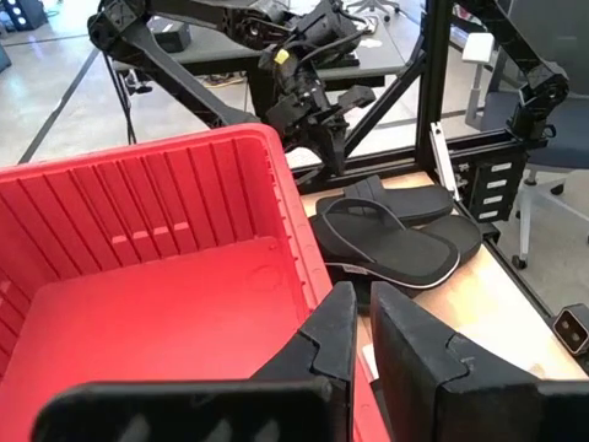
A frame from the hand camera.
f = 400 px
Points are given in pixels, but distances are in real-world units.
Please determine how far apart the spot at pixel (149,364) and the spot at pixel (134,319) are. 3 inches
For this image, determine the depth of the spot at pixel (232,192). 24 inches
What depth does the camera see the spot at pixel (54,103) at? 140 inches
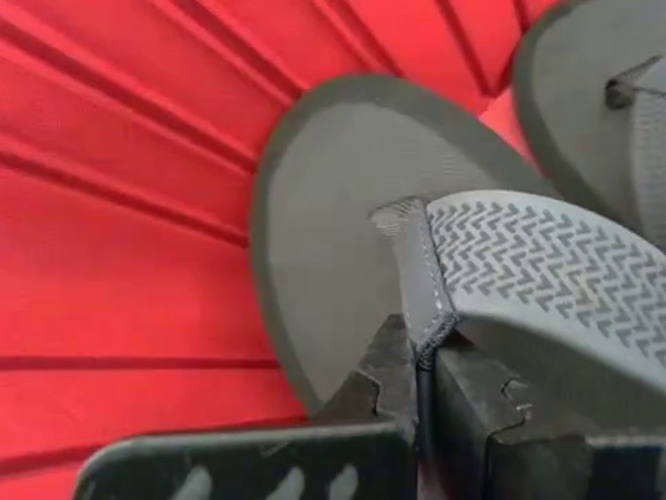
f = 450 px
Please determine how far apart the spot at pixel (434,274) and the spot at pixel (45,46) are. 4 inches
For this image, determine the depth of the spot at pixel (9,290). 5 inches
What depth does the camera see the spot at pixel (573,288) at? 4 inches
